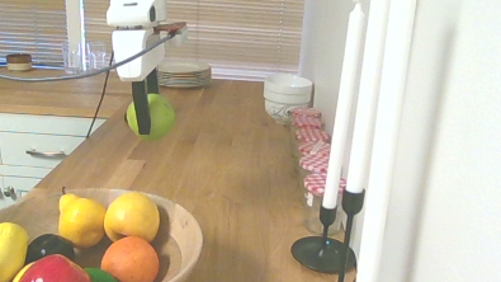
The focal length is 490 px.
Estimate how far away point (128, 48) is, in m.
0.71
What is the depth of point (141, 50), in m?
0.71
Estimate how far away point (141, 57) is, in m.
0.71
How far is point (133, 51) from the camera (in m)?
0.71
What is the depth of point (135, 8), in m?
0.72
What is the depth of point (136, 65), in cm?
71.3
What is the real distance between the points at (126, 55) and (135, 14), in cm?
5.9
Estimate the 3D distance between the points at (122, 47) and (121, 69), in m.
0.03
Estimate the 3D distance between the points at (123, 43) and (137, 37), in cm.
2.2
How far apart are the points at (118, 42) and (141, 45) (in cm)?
3.3
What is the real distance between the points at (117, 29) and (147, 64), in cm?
7.3
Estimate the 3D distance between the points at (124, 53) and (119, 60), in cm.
1.2
